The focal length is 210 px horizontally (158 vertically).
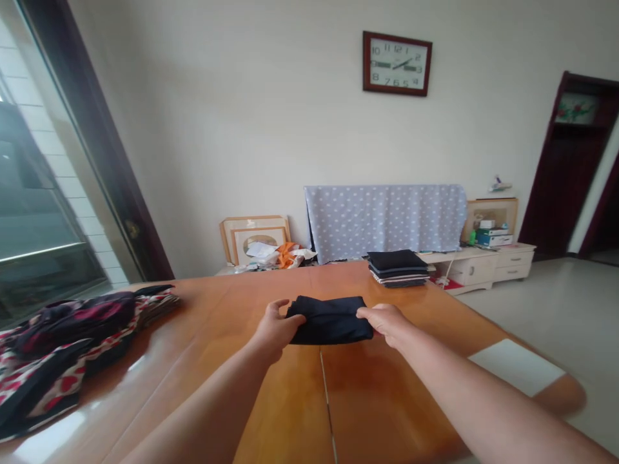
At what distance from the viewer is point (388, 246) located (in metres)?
1.591

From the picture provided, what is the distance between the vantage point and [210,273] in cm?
178.9

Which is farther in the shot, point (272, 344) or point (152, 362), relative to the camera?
point (152, 362)

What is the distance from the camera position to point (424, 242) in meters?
1.604

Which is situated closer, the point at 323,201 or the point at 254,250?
the point at 323,201

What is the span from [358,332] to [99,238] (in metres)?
1.888

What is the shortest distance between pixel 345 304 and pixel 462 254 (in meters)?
1.677

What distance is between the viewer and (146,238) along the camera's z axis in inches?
60.78

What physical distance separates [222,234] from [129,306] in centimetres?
113.9

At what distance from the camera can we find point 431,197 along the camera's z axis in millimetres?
1520

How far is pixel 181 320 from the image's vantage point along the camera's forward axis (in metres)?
0.671

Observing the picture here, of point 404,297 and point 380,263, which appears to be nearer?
point 404,297

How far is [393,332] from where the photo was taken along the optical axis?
1.022 ft

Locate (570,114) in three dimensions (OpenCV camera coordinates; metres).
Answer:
(2.535, -1.540, 1.616)

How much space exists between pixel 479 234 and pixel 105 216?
2.879 metres

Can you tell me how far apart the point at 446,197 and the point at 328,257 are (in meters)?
1.164

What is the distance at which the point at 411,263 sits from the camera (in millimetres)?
672

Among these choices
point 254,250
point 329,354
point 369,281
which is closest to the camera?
point 329,354

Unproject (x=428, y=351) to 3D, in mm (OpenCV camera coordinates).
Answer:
(165, 221, 251)

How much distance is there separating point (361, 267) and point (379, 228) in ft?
2.398

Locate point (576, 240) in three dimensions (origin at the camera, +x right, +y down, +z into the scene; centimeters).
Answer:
(355.2, 13.1, 210.5)

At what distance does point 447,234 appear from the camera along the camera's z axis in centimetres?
163.7

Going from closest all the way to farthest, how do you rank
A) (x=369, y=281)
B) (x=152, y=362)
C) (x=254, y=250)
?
(x=152, y=362), (x=369, y=281), (x=254, y=250)
